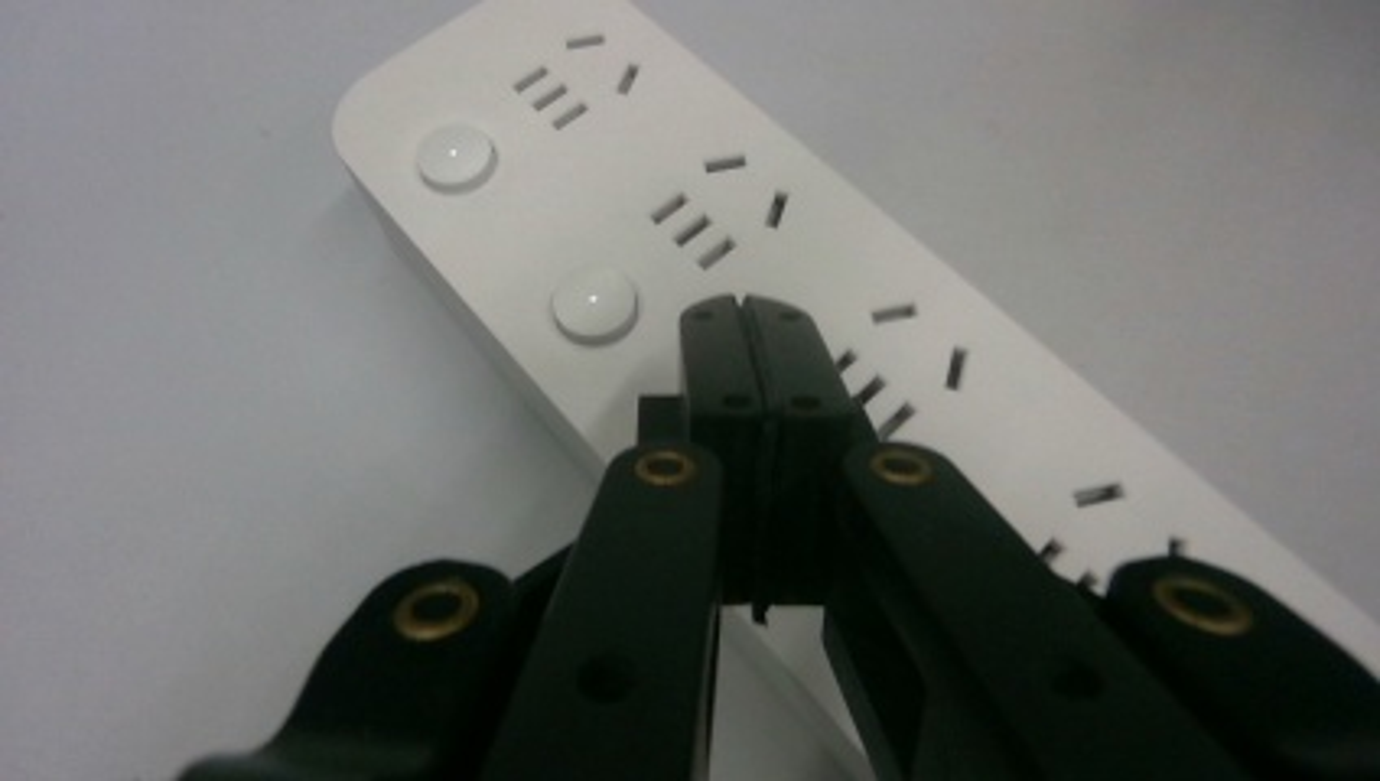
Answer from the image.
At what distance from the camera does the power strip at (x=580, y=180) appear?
The depth is 13 centimetres.

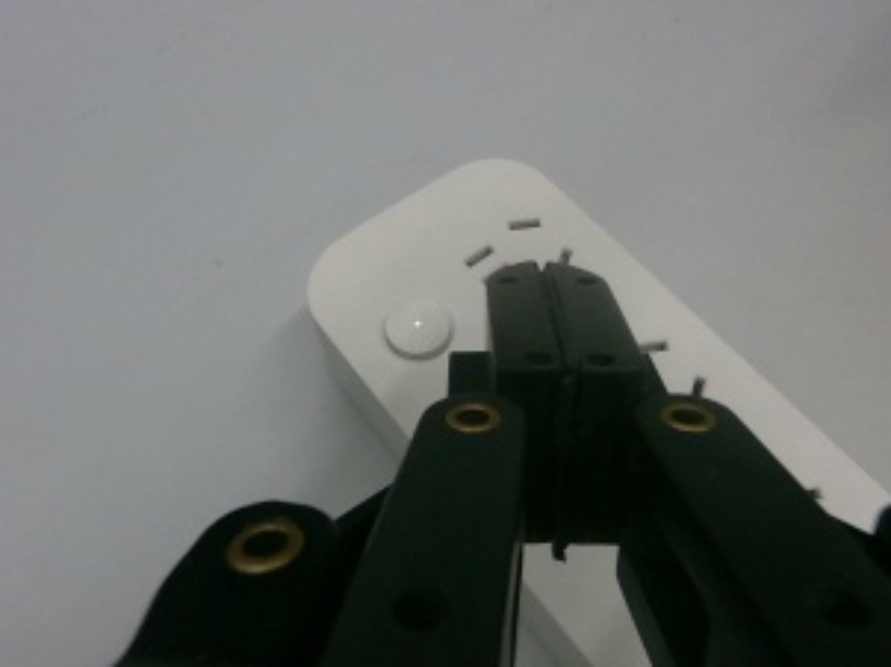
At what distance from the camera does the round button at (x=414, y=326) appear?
The depth is 14 centimetres.

